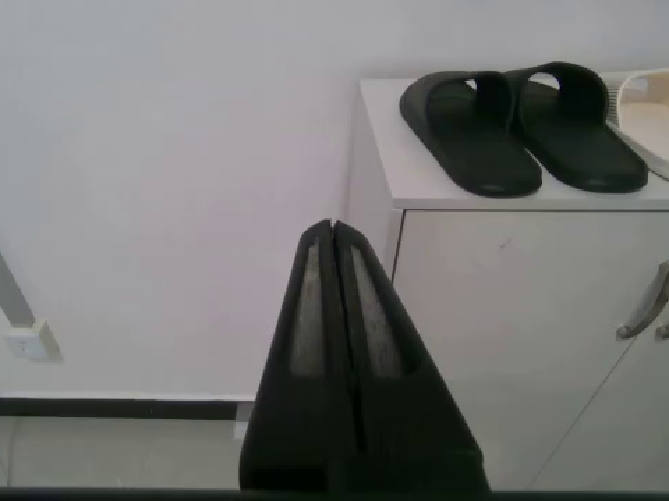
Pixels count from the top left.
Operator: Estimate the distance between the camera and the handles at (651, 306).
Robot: 36.1 cm.
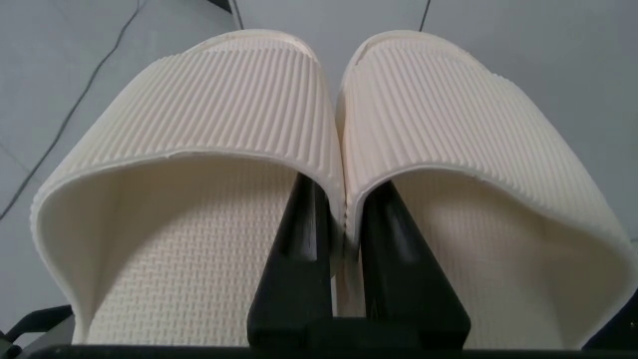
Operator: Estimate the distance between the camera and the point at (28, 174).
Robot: 76.7 cm.
